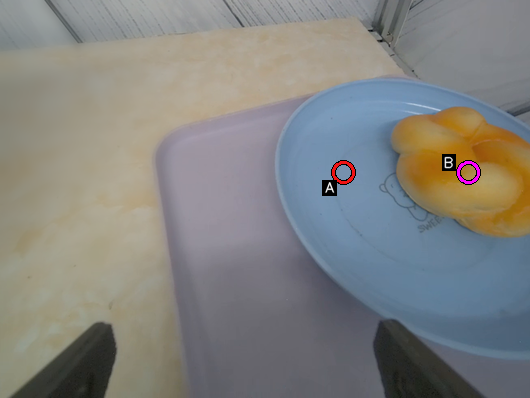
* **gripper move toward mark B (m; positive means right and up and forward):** (0.131, 0.015, 0.081)
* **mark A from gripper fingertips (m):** 0.140
